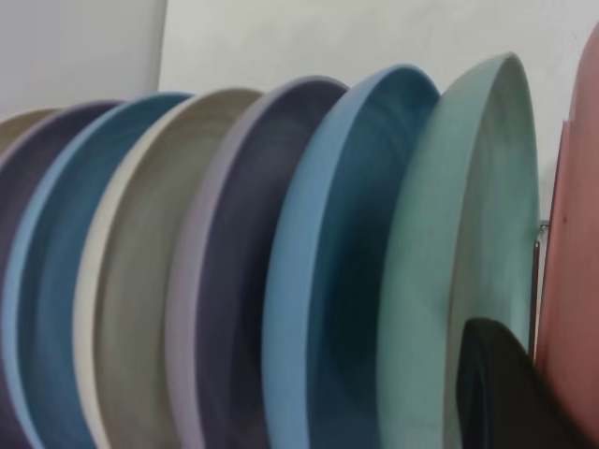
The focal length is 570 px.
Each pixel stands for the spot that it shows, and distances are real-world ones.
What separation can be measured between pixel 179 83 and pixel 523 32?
25.0 centimetres

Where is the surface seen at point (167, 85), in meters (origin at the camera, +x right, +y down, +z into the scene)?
(-0.109, -0.115, 0.452)

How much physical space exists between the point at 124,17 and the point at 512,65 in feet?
1.152

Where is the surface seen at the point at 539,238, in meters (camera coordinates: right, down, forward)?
(0.128, 0.004, 0.316)

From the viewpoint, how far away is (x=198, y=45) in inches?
17.43

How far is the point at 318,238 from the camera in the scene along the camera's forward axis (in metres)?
0.169

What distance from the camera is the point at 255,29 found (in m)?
0.423

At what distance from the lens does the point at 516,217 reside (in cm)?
30.2

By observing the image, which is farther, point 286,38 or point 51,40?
point 51,40

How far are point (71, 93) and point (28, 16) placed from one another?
0.267 feet

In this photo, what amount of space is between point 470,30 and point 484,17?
0.011 m

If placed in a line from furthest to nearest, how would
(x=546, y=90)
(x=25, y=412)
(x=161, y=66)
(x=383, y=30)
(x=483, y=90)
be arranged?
(x=161, y=66)
(x=383, y=30)
(x=546, y=90)
(x=25, y=412)
(x=483, y=90)

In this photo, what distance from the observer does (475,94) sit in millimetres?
175

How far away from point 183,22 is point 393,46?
174 millimetres

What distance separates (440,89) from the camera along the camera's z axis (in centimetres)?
36.2

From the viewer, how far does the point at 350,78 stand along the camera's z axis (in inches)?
15.31

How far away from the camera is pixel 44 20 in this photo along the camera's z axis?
49.5cm

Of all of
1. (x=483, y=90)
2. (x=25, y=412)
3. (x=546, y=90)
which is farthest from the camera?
(x=546, y=90)

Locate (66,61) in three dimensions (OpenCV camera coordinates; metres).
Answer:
(-0.202, -0.144, 0.491)

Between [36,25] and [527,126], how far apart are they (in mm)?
422

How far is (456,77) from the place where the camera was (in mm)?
358

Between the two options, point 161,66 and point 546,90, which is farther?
point 161,66

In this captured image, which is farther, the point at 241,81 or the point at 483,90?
the point at 241,81
